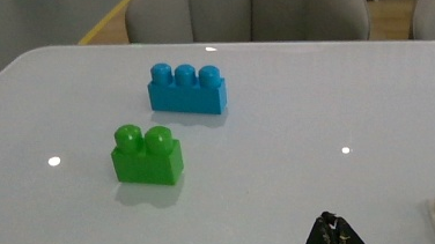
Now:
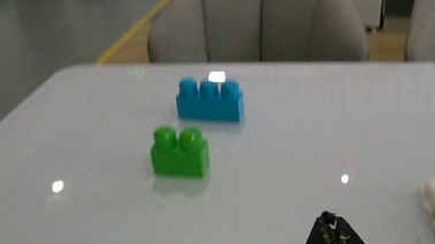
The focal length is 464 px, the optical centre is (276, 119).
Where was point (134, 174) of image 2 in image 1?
[96, 178]
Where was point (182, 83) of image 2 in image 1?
[154, 70]
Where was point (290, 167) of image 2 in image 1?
[278, 168]
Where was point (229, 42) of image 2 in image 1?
[217, 16]
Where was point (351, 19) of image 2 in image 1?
out of view
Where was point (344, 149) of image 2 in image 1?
[340, 146]
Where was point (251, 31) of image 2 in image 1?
[241, 5]
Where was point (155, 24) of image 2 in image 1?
out of view
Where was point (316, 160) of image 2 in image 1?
[307, 159]
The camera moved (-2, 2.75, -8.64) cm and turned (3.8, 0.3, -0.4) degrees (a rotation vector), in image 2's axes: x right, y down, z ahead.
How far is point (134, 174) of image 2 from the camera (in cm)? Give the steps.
In image 1: (96, 178)
Lens distortion: small
Corrected for the turn = (96, 178) rotated by (-3.8, -0.3, 0.4) degrees = (91, 208)
Disparity in x = 91 - 134 = -43 px
Pixels from centre = 91 - 276 = -185 px
Depth = (focal length * move right - pixels from centre * move ahead) / disparity = (464 * (-2) - (-185) * (-8.64)) / (-43) = (-928 - 1598.4) / (-43) = -2526.4 / (-43) = 58.8 cm
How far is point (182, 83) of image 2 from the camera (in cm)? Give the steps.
In image 1: (154, 70)
Lens distortion: small
Corrected for the turn = (154, 70) rotated by (-3.8, -0.3, 0.4) degrees = (152, 100)
Disparity in x = 152 - 182 = -30 px
Pixels from centre = 152 - 276 = -124 px
Depth = (focal length * move right - pixels from centre * move ahead) / disparity = (464 * (-2) - (-124) * (-8.64)) / (-30) = (-928 - 1071.36) / (-30) = -1999.36 / (-30) = 66.6 cm
